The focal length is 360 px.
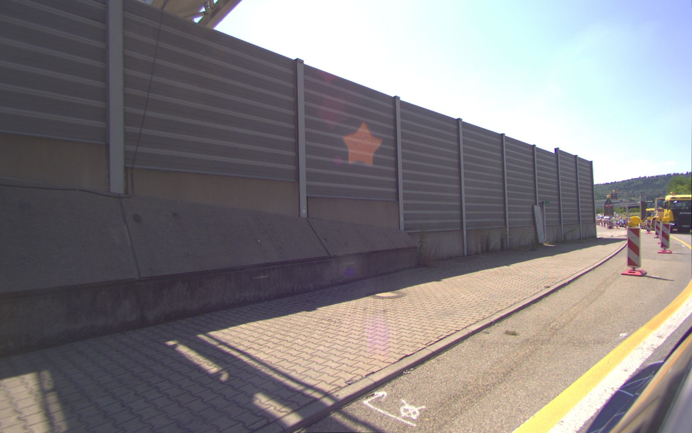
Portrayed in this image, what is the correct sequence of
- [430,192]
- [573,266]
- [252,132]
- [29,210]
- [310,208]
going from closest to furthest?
[29,210] < [252,132] < [310,208] < [573,266] < [430,192]

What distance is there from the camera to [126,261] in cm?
515

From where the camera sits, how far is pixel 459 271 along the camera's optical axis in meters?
9.90

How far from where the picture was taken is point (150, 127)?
660 centimetres

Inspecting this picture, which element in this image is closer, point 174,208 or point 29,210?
point 29,210

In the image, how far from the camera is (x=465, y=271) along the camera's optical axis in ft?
33.0

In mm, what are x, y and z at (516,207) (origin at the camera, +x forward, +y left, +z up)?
(17720, -8668, 221)

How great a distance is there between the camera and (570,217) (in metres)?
23.4

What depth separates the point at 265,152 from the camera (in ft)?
27.2

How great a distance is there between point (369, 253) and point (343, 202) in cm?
155

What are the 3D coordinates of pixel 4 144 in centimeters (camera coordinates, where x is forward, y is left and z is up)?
(516, 487, 94)

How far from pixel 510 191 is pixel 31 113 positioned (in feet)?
57.9

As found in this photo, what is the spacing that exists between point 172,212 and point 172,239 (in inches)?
27.3

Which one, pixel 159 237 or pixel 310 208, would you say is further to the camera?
pixel 310 208

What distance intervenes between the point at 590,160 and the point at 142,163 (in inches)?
1216

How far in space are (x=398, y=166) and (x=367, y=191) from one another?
1715 millimetres

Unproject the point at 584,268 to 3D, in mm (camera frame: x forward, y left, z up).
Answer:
(10012, -6799, -1516)

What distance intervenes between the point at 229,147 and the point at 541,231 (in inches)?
694

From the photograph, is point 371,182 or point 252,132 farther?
point 371,182

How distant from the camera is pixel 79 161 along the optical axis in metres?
5.77

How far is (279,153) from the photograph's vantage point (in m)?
8.54

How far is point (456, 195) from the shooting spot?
46.2ft

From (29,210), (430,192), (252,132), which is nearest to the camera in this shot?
(29,210)
